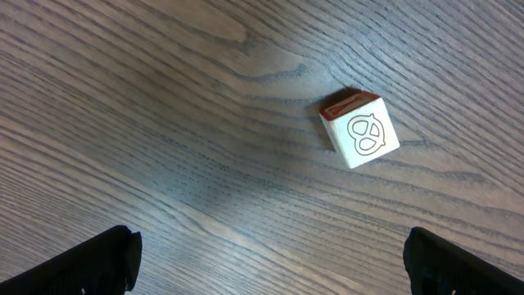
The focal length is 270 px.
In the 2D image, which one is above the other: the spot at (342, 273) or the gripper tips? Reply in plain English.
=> The gripper tips appear above the spot at (342, 273) in the 2D image.
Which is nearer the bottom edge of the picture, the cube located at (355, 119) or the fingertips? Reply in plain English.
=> The fingertips are nearer the bottom of the picture than the cube located at (355, 119).
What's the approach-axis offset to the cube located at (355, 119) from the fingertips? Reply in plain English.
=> In the gripper's forward direction, the gap from the tips to the cube located at (355, 119) measures 6.0 cm.
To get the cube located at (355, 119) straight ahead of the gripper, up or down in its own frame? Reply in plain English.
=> To aim directly at the cube located at (355, 119), the end effector must shift, in its own frame, up.
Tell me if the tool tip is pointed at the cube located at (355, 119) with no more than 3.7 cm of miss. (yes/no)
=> no
